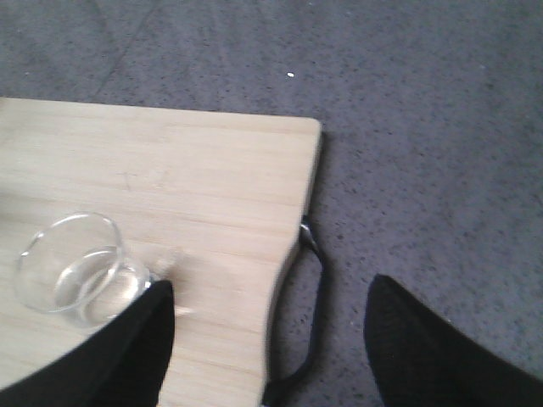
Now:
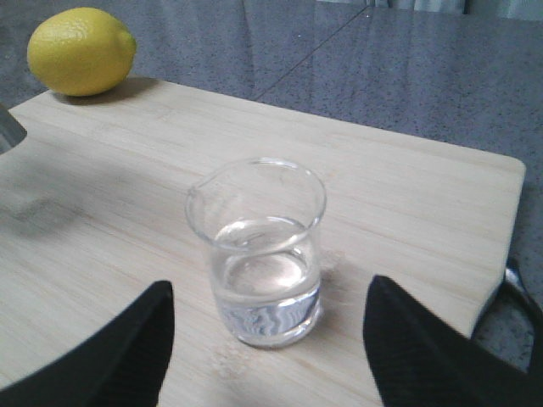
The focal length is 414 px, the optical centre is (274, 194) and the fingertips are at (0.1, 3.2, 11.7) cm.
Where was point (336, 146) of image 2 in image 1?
[170, 139]
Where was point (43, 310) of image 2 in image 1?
out of view
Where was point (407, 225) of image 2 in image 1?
[230, 207]
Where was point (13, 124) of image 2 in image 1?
out of view
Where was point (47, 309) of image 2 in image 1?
out of view
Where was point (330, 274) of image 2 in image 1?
[172, 270]
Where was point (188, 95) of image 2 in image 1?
[26, 110]
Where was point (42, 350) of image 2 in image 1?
out of view
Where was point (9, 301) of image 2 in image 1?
out of view
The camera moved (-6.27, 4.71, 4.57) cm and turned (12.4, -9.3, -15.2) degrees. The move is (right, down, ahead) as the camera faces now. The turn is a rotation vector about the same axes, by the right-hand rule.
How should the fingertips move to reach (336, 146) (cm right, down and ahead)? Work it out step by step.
In image 1: (170, 139)
Lens distortion: small
Without the rotation = (170, 139) rotated by (-12.4, 9.3, 15.2) degrees = (245, 213)
Shift in x = 245 - 336 = -91 px
Pixels from centre = 245 - 274 = -29 px
Depth = (focal length * move right - pixels from centre * move ahead) / shift = (414 * (-6.27) - (-29) * 4.57) / (-91) = (-2595.78 - (-132.53)) / (-91) = -2463.25 / (-91) = 27.1 cm
Right of the camera = (x - centre x) * depth / focal length = (336 - 274) * 27.1 / 414 = 4.1 cm
Down from the camera = (y - centre y) * depth / focal length = (146 - 194) * 27.1 / 414 = -3.1 cm
Offset = (right, down, depth) - fingertips = (4.1, -3.1, 27.1) - (0.1, 3.2, 11.7) = (4.0, -6.3, 15.4) cm
Between the fingers? no
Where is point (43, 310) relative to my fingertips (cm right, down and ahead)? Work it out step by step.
In image 1: out of view, so can't triangulate
Depth ~ 18.3 cm
Right of the camera = (x - centre x) * depth / focal length = (43 - 274) * 18.3 / 414 = -10.2 cm
Down from the camera = (y - centre y) * depth / focal length = (310 - 194) * 18.3 / 414 = 5.1 cm
Offset = (right, down, depth) - fingertips = (-10.2, 5.1, 18.3) - (0.1, 3.2, 11.7) = (-10.3, 1.9, 6.6) cm
Between the fingers? no
